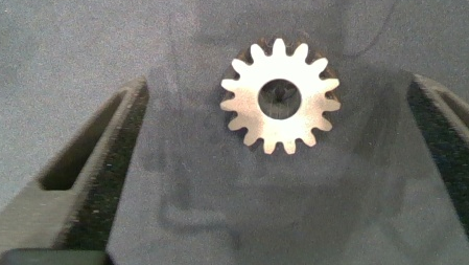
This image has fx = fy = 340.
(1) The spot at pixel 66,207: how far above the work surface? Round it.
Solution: 8 centimetres
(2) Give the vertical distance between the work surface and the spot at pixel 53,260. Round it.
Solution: 9 centimetres
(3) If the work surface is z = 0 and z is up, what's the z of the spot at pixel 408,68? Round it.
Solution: 0 centimetres
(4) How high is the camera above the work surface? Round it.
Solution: 14 centimetres
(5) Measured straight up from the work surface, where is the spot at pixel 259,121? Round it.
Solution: 2 centimetres
